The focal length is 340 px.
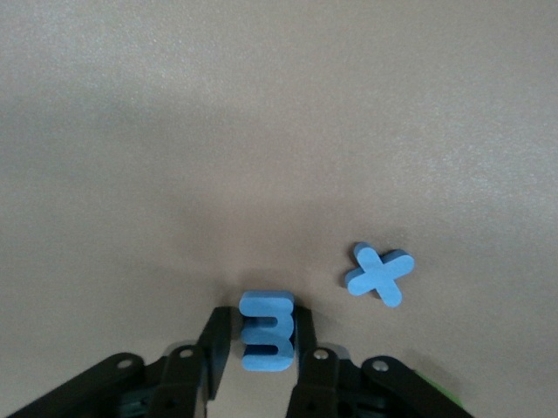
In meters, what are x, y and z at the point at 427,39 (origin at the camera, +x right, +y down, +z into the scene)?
(0.056, -0.067, 0.129)

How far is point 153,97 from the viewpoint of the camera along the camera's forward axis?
138 mm

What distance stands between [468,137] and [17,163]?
0.627 feet

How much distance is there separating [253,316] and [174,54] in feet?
0.367

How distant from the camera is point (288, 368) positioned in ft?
0.522

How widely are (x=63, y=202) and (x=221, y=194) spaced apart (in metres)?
0.071

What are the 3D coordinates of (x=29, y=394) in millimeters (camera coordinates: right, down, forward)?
(-126, 91, 168)

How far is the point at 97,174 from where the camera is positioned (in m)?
0.145

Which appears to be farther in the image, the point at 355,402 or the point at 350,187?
the point at 350,187

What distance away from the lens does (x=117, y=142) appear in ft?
0.467

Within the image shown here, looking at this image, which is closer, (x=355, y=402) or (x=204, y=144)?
(x=355, y=402)

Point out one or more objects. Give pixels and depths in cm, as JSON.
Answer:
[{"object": "thick blue foam letter", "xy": [267, 342], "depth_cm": 14.4}]

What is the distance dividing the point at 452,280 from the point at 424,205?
0.036 meters

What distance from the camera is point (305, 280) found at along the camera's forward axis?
150 mm

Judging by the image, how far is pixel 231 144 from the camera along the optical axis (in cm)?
14.0

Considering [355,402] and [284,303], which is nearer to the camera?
[355,402]

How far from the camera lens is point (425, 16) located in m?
0.128

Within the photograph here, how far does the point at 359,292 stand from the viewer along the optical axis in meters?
0.143
